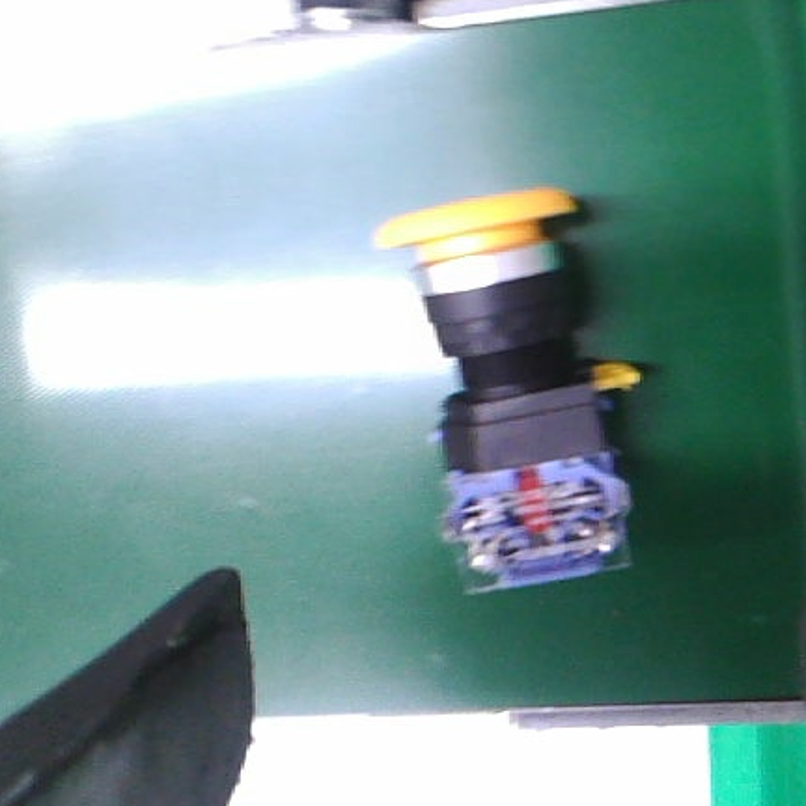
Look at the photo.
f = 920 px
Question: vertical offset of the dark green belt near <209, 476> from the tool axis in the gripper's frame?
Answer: 0.022 m down.

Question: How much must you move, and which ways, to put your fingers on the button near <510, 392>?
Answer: 0.005 m left / 0.007 m up / 0.066 m forward.

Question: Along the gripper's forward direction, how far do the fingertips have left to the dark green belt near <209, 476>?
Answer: 0.087 m.

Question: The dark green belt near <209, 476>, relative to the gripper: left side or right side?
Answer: Left.

